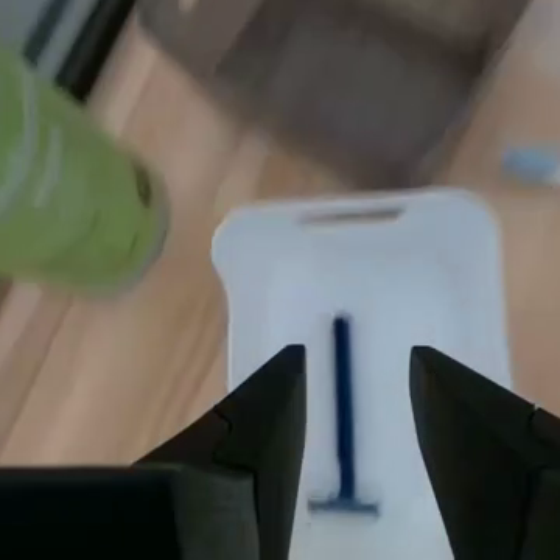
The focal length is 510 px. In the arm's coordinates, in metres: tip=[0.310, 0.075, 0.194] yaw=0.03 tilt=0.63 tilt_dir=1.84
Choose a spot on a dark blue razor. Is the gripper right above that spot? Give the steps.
Dark blue razor: at (343, 419)
Going straight down, the gripper lands at: (391, 402)
Gap right in the picture ≈ -0.028 m
Gap up in the picture ≈ -0.009 m
Picture right, in the arm's axes = (cos(yaw), sin(yaw)) = (cos(0.03), sin(0.03)) = (1.000, 0.030)
Picture up, in the arm's axes = (-sin(yaw), cos(yaw)) = (-0.030, 1.000)
Move = gap right * picture right + gap up * picture up = -0.028 * (1.000, 0.030) + (-0.009) * (-0.030, 1.000) = (-0.028, -0.010) m
Goal = tip + move = (0.310, 0.075) + (-0.028, -0.010) = (0.282, 0.065) m
Distance to move = sqrt((-0.028)^2 + (-0.010)^2) = 0.030 m
Lined up (within 0.02 m)? 0.030 >= 0.02, so no
